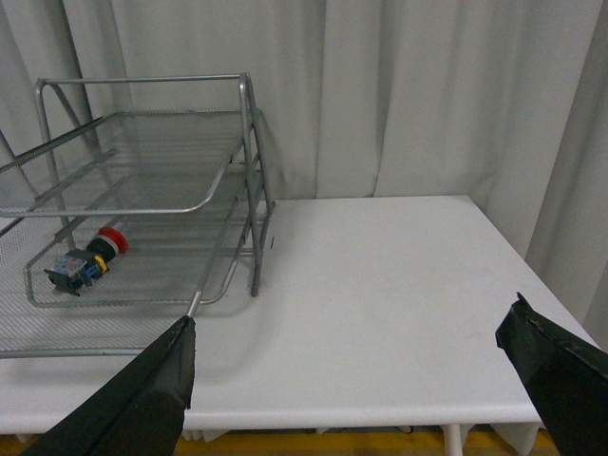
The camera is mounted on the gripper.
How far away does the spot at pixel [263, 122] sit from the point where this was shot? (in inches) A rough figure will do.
26 inches
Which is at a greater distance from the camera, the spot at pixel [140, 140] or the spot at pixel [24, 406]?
the spot at pixel [140, 140]
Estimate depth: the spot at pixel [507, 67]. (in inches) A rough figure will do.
24 inches
